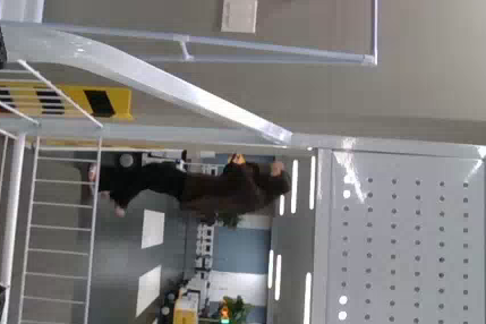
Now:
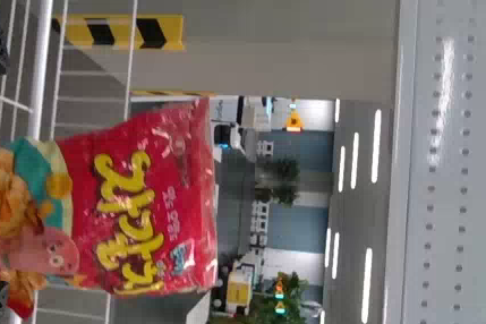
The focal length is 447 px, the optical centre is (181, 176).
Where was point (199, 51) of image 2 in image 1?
[147, 119]
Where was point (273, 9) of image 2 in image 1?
[215, 86]
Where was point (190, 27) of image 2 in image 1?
[137, 100]
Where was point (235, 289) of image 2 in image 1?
[181, 316]
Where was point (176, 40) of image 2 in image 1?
[124, 112]
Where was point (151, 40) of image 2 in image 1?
[100, 109]
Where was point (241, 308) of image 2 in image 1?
out of view
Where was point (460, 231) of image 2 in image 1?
out of view
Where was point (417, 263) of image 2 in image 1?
out of view
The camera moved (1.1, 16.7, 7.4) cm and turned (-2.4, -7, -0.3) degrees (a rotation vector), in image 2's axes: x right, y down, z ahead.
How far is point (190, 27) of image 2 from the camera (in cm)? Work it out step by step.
Same point in image 1: (137, 100)
Lens distortion: small
With the camera's turn undone = (137, 100) rotated by (2.4, 7, 0.3) degrees = (192, 81)
Parallax in y = 81 − 27 = 54 px
Pixels from centre = 81 − 176 = -95 px
Depth = (focal length × move down − pixels from centre × move ahead) ÷ parallax = (447 × 16.7 − (-95) × 7.4) ÷ 54 = (7464.9 − (-703)) ÷ 54 = 8167.9 ÷ 54 = 151.3 cm
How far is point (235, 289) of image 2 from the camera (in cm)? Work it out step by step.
Same point in image 1: (181, 316)
Lens distortion: small
With the camera's turn undone = (181, 316) rotated by (2.4, 7, 0.3) degrees = (235, 297)
Parallax in y = 297 − 289 = 8 px, too small to triangulate
Depth by eye ≈ 832.1 cm
